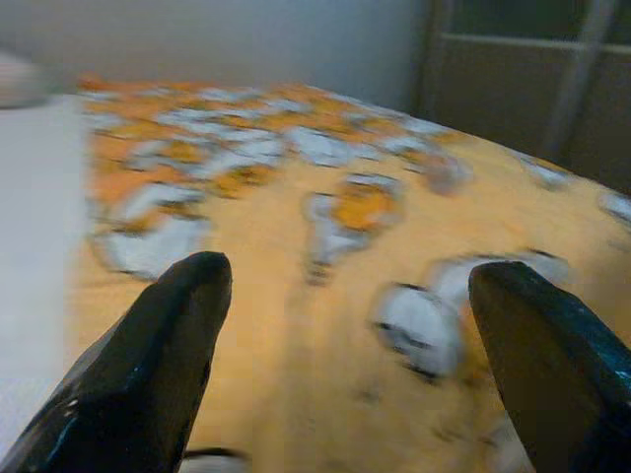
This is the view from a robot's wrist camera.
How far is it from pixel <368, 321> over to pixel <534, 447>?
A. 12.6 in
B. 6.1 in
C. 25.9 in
A
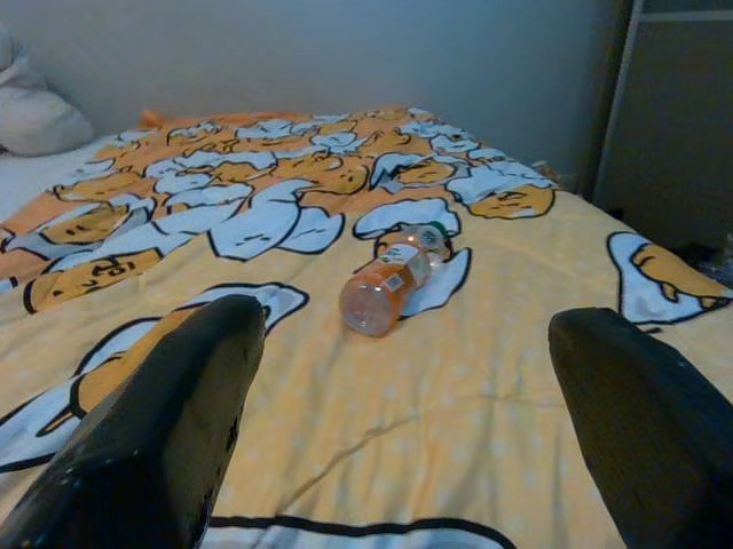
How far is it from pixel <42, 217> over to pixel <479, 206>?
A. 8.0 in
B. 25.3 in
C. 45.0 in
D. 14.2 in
B
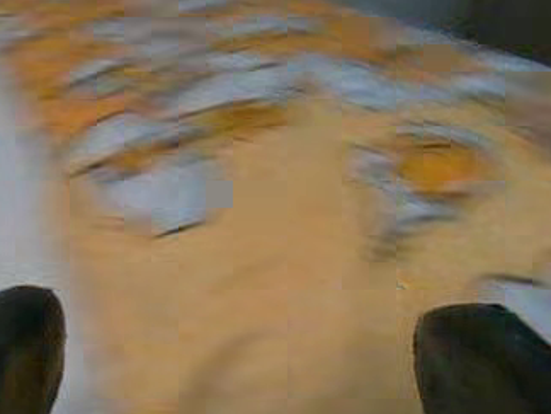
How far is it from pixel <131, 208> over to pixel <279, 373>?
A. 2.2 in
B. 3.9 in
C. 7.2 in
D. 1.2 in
C
